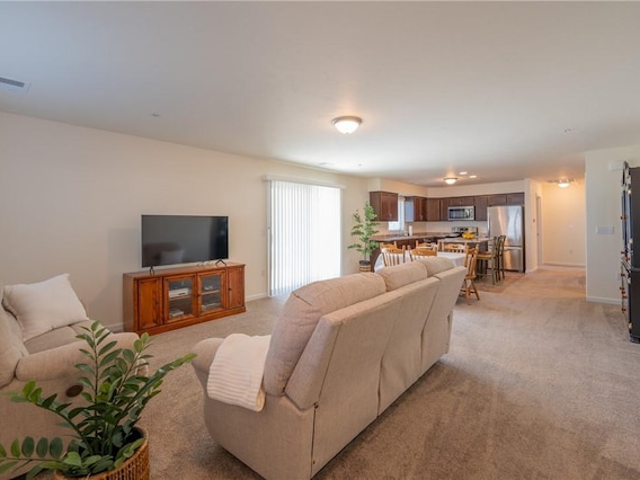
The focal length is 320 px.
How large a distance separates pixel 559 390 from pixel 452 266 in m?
1.20

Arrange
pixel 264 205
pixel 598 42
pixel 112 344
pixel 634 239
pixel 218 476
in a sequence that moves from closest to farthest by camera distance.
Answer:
pixel 112 344
pixel 218 476
pixel 598 42
pixel 634 239
pixel 264 205

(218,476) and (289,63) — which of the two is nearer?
(218,476)

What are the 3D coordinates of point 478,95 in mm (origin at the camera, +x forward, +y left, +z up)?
(2805, -1404, 1283)

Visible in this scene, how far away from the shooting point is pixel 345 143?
4.43 metres

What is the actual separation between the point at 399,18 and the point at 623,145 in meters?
4.98

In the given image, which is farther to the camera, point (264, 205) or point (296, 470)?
point (264, 205)

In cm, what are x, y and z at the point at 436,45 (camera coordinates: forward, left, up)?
(205, -75, 126)

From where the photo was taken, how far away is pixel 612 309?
4560mm

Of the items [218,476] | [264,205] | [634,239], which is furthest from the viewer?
[264,205]

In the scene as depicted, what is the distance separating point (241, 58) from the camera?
86.4 inches

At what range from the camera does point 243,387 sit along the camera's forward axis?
1.48 m

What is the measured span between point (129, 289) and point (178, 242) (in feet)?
2.57

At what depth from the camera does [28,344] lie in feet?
7.44

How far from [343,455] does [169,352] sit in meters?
2.22

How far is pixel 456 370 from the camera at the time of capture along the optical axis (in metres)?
2.78

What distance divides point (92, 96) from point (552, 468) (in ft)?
13.8

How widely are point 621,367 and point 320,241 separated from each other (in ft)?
15.6

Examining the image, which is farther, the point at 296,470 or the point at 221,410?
the point at 221,410

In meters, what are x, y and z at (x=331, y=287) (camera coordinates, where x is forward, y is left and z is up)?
(1.48, -0.06, -0.22)

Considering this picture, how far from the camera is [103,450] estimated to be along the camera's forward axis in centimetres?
120

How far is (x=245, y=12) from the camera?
174cm

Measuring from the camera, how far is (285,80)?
2.53 meters
